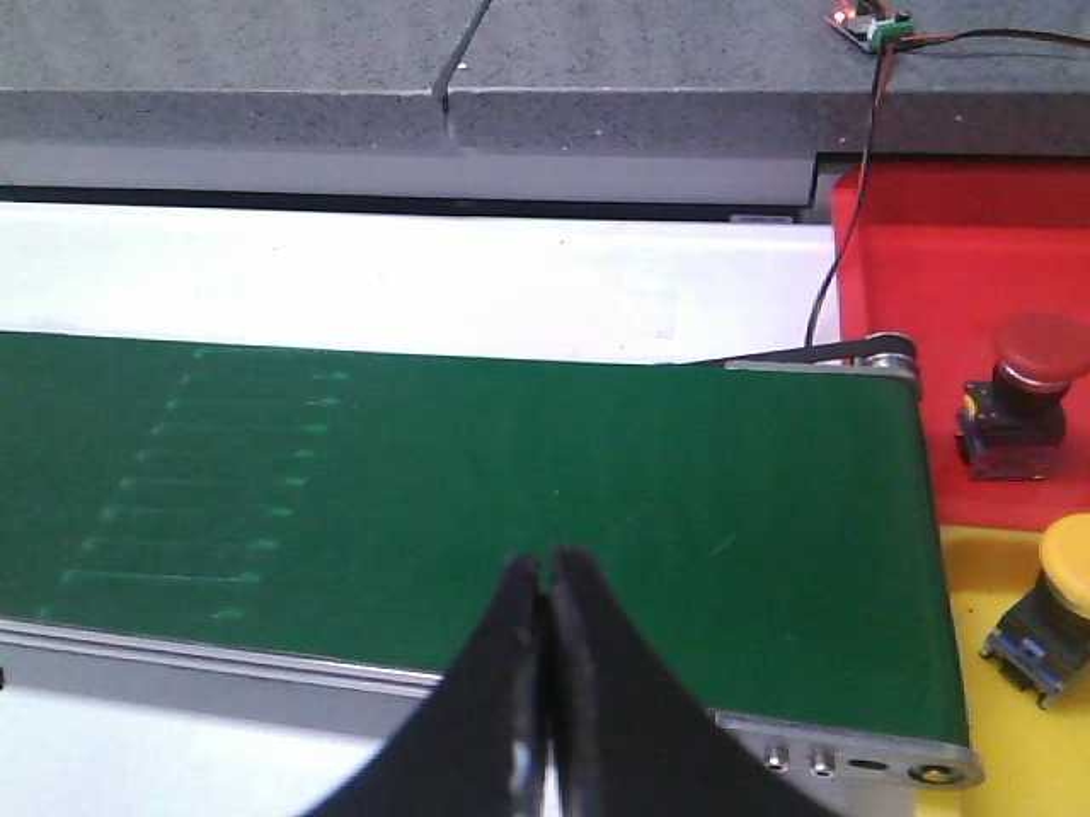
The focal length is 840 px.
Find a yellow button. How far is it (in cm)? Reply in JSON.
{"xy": [1065, 545], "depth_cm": 28.1}
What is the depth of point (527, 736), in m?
0.072
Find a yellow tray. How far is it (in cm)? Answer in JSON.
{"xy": [1034, 749], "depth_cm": 30.9}
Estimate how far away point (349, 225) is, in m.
0.584
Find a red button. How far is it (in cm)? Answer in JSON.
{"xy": [1043, 344], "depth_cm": 33.8}
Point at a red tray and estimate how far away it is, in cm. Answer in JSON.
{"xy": [963, 245], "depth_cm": 49.4}
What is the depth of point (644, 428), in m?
0.345
